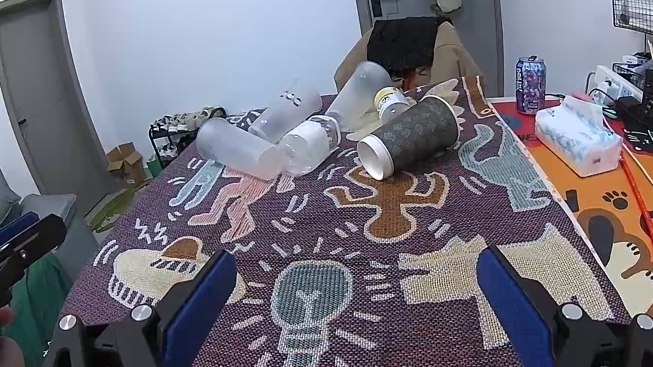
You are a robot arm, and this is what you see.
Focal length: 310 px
Is the dark patterned paper cup less broad than 0.2 metres? Return a boolean.
Answer: True
Looking at the dark patterned paper cup, would the patterned woven cloth near [356, 342] have to come closer to the camera or go farther from it to end up there?
Answer: Farther
Looking at this image, is the patterned woven cloth near [356, 342] placed to the right or the left of the tissue box near [571, 129]?
Answer: Left
Determine whether the dark patterned paper cup must move left or right to become horizontally centred in the image.
Answer: Left
Toward the patterned woven cloth near [356, 342] in the image: is the tissue box near [571, 129] moved up or down?
Answer: Down
Is the patterned woven cloth near [356, 342] a place that the tissue box near [571, 129] reaches by moving closer to the camera or farther from the camera?
Answer: Closer
quick one: in the image, would the patterned woven cloth near [356, 342] go down or up to get to the dark patterned paper cup?
Answer: Up
